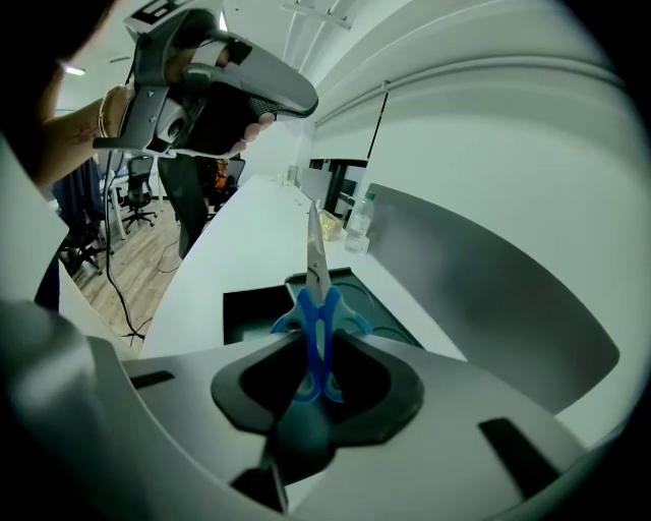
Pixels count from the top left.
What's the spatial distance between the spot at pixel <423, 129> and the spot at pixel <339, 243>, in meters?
0.742 meters.

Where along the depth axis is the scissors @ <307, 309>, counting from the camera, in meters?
0.104 meters.

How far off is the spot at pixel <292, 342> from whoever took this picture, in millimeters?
85 millimeters.

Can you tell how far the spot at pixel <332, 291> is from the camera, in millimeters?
109 millimeters.

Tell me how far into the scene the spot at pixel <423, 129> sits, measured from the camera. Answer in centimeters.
56.0 centimeters.

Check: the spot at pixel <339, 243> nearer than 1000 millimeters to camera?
Yes.

